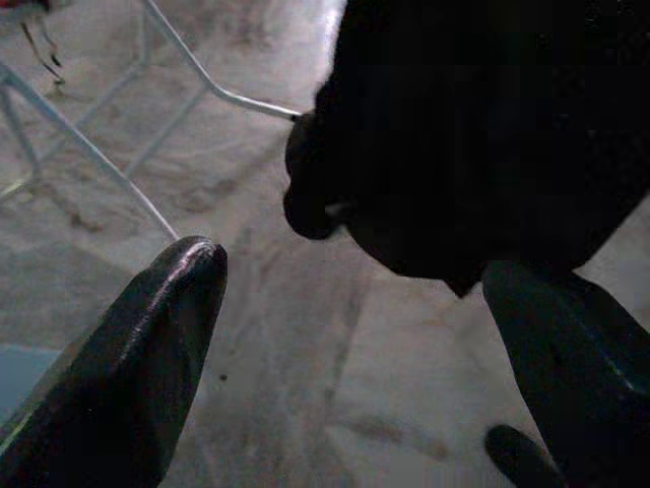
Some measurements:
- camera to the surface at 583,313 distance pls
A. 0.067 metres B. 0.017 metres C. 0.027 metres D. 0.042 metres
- A
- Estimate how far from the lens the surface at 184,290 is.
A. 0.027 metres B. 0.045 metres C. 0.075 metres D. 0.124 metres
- C
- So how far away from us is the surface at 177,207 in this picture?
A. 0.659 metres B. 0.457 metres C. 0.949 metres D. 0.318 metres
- C
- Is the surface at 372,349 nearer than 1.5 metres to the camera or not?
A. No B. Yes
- B
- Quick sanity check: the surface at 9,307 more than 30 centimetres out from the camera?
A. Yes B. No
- A
